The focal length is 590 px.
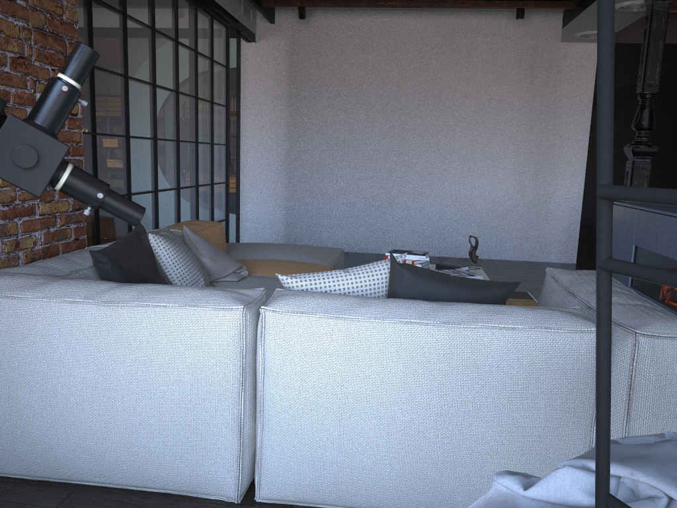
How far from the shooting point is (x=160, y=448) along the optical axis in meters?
1.84

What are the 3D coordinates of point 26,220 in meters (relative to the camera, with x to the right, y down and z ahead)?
(-1.33, -0.16, 2.50)

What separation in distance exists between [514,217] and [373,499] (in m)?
5.40

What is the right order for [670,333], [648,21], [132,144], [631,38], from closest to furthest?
[670,333], [132,144], [648,21], [631,38]

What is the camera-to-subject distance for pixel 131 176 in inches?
153

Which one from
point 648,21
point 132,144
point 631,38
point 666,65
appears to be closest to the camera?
point 132,144

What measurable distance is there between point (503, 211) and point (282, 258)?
3.41 metres

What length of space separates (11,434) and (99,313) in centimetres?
50

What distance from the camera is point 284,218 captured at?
701cm

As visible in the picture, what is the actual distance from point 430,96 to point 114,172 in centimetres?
404

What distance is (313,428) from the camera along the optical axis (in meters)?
1.77

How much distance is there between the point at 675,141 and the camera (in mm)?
7704

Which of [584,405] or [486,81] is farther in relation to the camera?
[486,81]

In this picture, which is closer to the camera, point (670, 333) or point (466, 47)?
point (670, 333)

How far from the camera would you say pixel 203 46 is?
5.10 m

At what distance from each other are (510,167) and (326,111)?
7.17 ft

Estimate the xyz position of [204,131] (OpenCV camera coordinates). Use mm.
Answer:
(-1196, -1130, 5240)

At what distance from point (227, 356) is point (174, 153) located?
315 cm

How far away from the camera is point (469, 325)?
1.72 meters

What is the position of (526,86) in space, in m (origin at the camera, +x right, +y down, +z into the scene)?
(2.07, -1.89, 6.46)

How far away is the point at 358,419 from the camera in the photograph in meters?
1.74

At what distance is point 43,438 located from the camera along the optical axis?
1871 millimetres

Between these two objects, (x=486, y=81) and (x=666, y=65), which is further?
(x=666, y=65)
